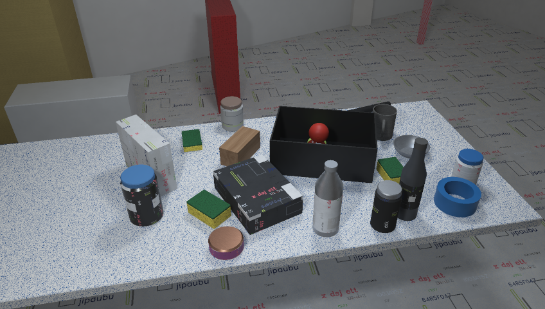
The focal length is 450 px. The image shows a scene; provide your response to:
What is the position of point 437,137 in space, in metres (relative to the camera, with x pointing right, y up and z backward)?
(0.549, 0.057, -1.482)

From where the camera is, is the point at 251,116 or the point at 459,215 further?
the point at 251,116

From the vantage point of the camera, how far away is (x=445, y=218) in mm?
1170

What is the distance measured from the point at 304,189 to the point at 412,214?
0.300m

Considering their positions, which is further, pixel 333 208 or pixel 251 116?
pixel 251 116

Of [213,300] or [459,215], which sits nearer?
[459,215]

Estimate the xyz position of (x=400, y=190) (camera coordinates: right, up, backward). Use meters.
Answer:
(0.307, -0.085, -1.066)

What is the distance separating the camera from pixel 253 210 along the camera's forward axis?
3.636 ft

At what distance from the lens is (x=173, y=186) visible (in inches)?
49.63

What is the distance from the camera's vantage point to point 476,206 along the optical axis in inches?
45.99

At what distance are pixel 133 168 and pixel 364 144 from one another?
0.728 metres

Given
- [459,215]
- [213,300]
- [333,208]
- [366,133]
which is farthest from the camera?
[213,300]

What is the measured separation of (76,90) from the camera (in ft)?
7.200

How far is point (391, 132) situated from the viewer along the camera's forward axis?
1.459m

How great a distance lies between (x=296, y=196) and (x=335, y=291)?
76.4 centimetres

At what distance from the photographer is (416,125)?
1.542m

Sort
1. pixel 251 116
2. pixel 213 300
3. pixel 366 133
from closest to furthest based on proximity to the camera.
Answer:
pixel 366 133 < pixel 213 300 < pixel 251 116

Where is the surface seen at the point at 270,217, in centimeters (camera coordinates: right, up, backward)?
(-0.4, -16.1, -113.2)

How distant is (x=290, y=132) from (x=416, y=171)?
0.496m

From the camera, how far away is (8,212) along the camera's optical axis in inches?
47.14

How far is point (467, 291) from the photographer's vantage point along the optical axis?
1750 mm

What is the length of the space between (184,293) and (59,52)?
1.477m

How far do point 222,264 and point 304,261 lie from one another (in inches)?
7.91
